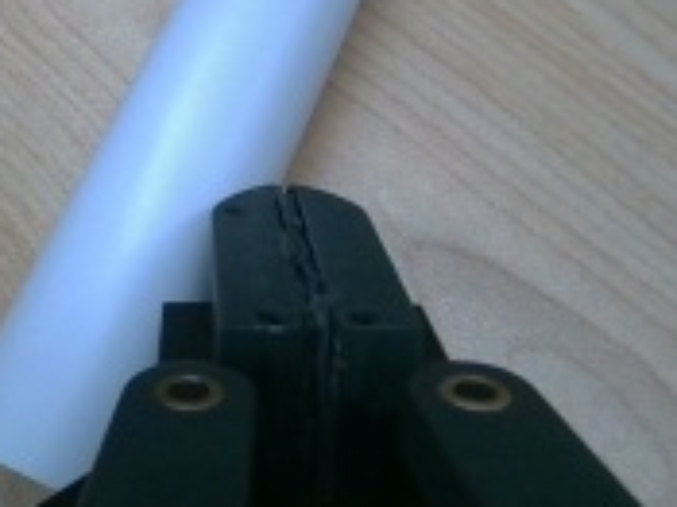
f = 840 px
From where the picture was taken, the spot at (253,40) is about 12.0 cm away.
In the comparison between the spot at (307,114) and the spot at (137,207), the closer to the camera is the spot at (137,207).
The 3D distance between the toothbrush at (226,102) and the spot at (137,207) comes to 2.5 cm.
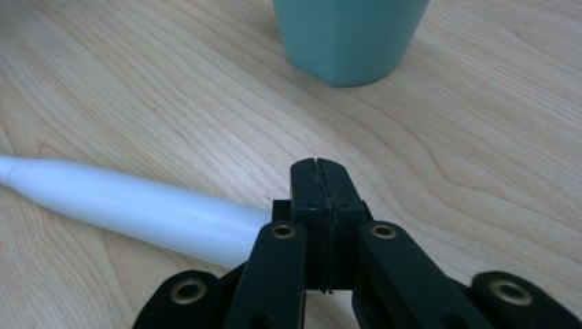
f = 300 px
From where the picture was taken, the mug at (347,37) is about 13.5 cm away.
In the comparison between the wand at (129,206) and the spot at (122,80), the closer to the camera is the wand at (129,206).
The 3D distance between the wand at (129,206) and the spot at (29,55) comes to 16.5 cm.
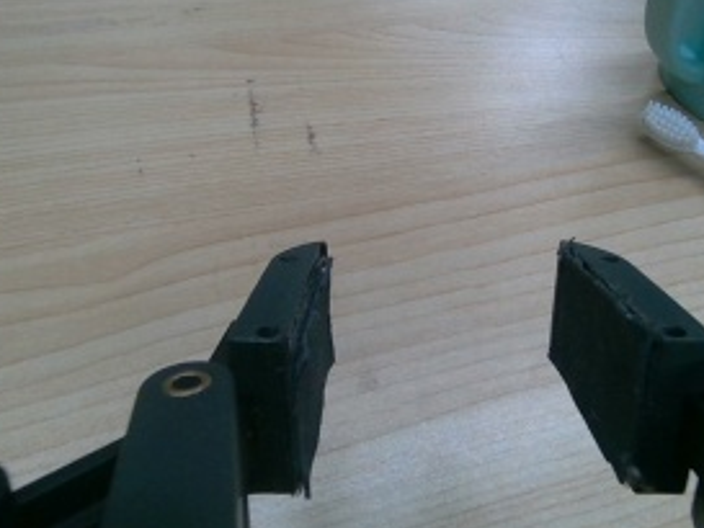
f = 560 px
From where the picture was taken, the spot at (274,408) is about 7.5 cm away.
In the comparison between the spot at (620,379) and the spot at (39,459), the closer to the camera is the spot at (620,379).
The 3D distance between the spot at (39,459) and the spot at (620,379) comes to 14.3 cm.
